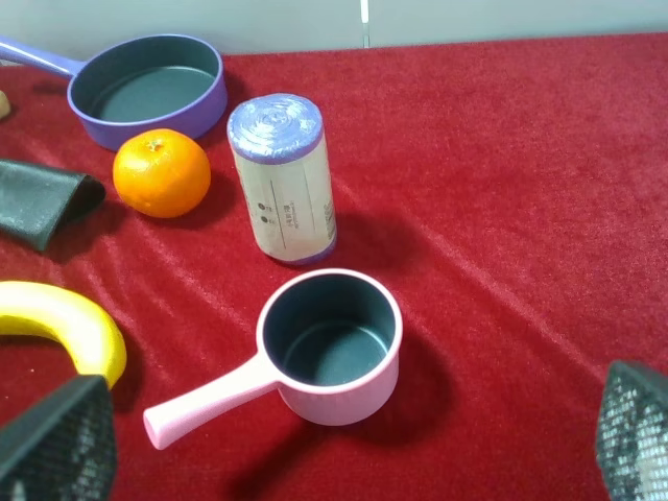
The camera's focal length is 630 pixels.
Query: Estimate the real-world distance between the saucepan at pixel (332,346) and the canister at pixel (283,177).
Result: 11.7 cm
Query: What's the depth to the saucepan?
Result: 42.3 cm
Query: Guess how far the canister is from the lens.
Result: 40.3 cm
